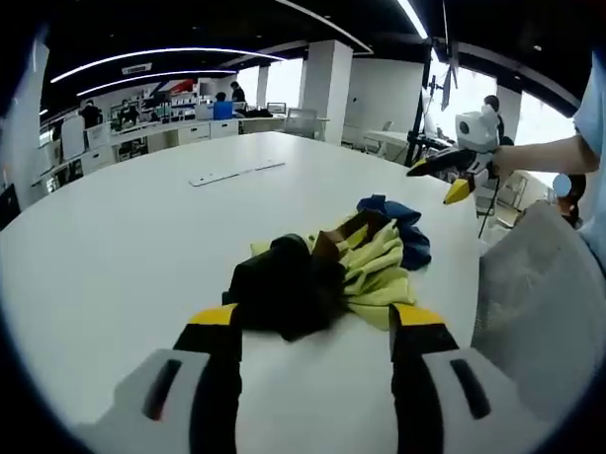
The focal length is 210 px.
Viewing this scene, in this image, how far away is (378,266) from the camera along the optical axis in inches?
8.38

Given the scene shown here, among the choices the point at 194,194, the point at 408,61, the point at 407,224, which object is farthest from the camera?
the point at 408,61

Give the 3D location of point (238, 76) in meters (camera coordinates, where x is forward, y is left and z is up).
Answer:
(5.579, 2.303, 5.165)

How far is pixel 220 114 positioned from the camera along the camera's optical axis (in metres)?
2.201

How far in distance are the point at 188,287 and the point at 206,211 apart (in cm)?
17.6

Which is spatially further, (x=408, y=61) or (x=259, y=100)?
(x=259, y=100)

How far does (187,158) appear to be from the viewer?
64.4cm

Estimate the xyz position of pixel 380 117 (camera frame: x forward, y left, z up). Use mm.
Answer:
(4211, -1806, 2584)

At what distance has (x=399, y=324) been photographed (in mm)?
89

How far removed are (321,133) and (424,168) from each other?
3.804 m

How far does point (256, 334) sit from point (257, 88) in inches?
276.91

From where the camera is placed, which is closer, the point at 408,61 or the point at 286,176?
the point at 286,176

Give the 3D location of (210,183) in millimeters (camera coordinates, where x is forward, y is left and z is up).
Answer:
(460, 225, 104)

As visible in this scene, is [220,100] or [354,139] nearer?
[220,100]

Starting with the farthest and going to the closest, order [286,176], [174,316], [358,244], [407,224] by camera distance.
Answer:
[286,176] → [407,224] → [358,244] → [174,316]

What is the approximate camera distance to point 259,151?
2.414ft

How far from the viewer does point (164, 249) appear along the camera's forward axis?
0.830 ft

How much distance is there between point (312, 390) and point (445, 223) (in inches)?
16.39

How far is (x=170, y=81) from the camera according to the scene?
437.1cm

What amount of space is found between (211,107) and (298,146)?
7.131 feet

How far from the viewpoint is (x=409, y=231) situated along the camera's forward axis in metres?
0.288

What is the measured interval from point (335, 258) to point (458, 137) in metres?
0.318

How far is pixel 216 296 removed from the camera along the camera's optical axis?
0.202 m
